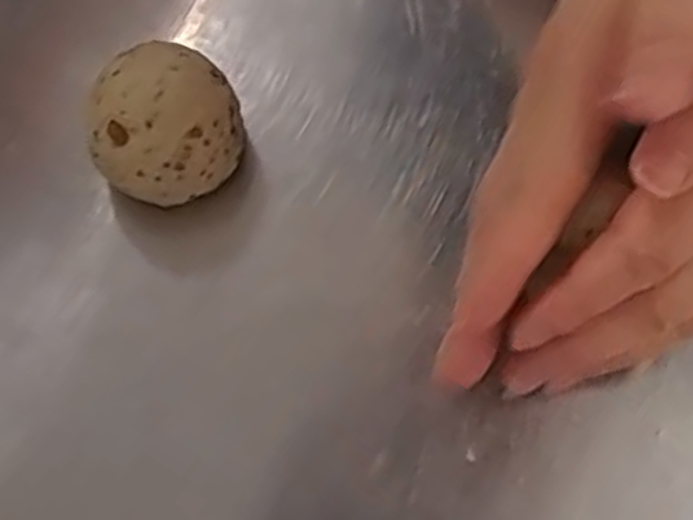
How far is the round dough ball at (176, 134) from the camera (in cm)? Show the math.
Endpoints: (166, 40), (166, 208)
True size ≈ 5.6 cm
Size in pixels = 208 - 40 = 168 px
Focal length ≈ 880 px
Depth = focal length · true size / size in pixels = 880 · 5.6 / 168 = 29.3 cm
